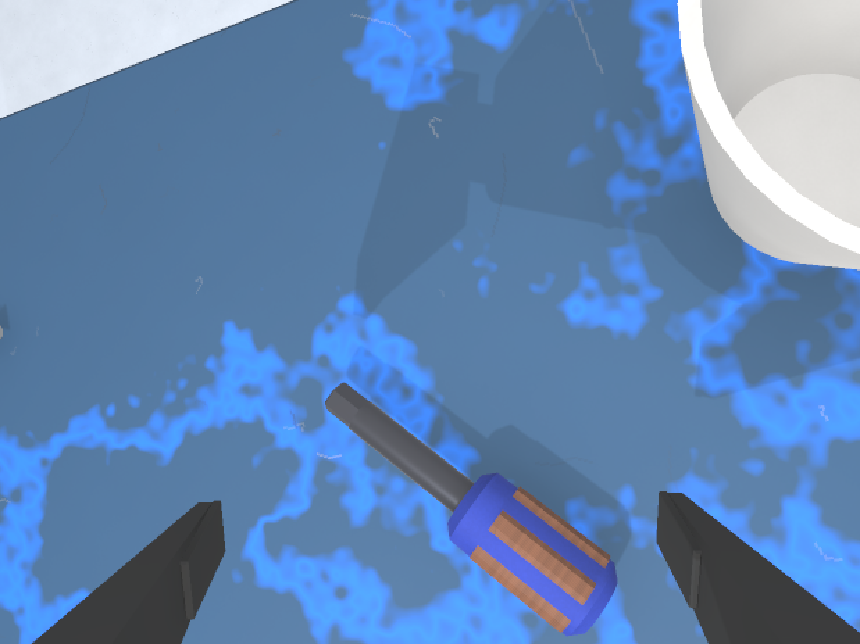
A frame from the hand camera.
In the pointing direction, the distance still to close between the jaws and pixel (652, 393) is 0.044m.
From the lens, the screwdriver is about 0.185m away.
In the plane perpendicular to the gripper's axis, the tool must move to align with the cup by 0.100m right and 0.096m up.
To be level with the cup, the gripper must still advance 0.053m.
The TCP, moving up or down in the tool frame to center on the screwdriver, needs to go 0.016m down.
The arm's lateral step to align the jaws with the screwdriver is 0.014m right.
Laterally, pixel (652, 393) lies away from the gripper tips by 0.058m right.
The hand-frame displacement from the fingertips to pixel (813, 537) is 0.096m right, 0.020m down and 0.022m forward.
